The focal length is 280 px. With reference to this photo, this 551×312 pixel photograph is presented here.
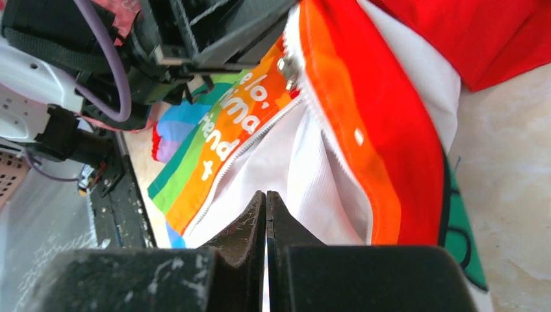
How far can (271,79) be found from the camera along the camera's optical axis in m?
0.334

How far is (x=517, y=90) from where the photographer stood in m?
0.225

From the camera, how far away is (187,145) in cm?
38.5

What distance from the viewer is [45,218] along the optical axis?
0.635 m

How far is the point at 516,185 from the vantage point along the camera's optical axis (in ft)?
0.678

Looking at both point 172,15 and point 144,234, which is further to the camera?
point 144,234

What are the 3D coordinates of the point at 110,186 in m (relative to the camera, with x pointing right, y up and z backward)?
(-0.305, -0.053, -0.513)

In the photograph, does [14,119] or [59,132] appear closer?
[14,119]

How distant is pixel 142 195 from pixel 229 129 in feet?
0.754

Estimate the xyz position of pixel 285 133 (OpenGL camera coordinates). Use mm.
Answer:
(11, 27, -317)

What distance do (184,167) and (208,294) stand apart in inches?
14.56

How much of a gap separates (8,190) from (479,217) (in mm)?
1086

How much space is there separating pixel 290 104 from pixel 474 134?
179 millimetres

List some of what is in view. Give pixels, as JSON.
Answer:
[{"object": "orange-red strip", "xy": [338, 110]}, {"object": "metal zipper slider", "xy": [284, 65]}]

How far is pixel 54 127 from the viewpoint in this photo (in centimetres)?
46.3

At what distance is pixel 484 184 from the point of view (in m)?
0.218

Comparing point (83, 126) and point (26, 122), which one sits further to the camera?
point (83, 126)

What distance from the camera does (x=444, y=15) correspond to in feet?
0.681
